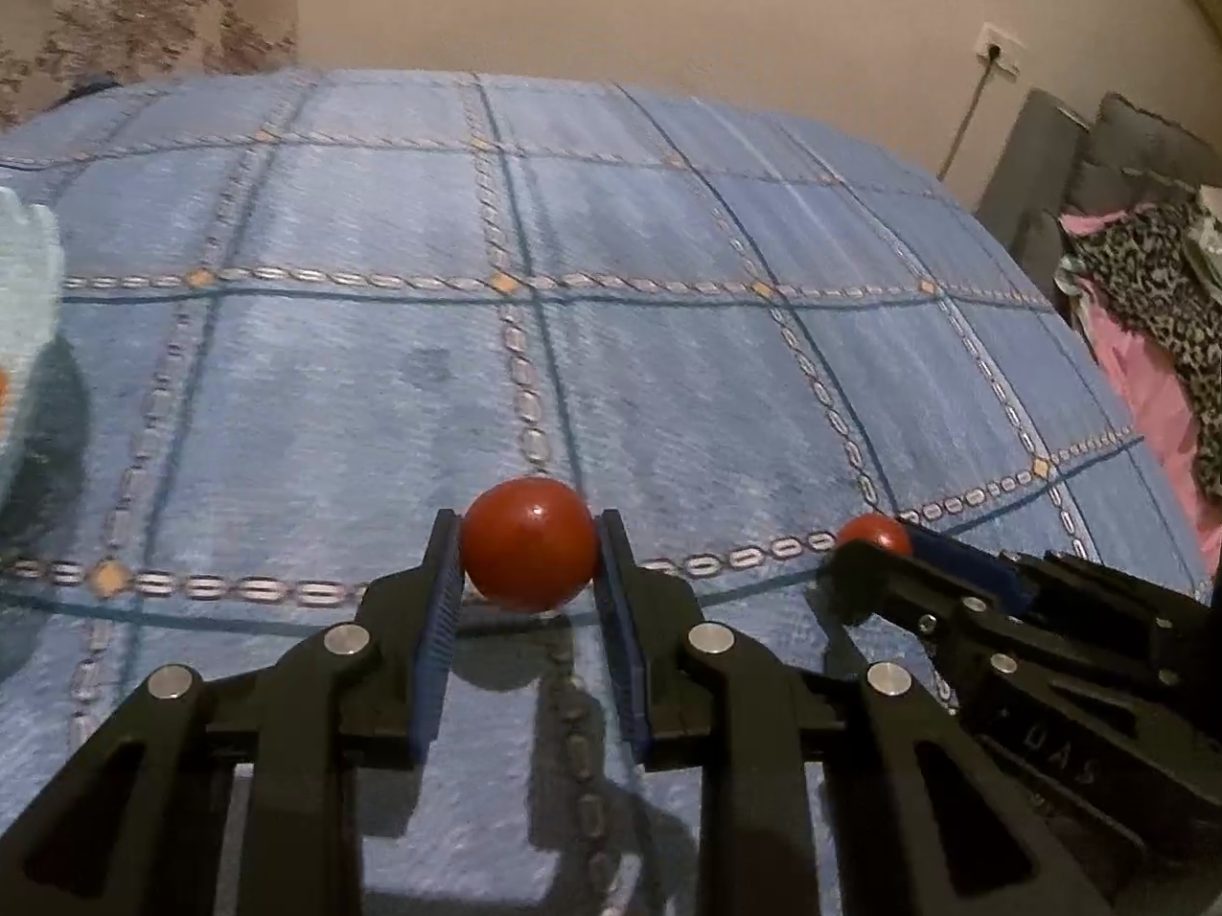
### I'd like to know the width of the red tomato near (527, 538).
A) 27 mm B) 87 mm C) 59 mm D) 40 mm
A

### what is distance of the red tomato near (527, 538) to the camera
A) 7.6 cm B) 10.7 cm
B

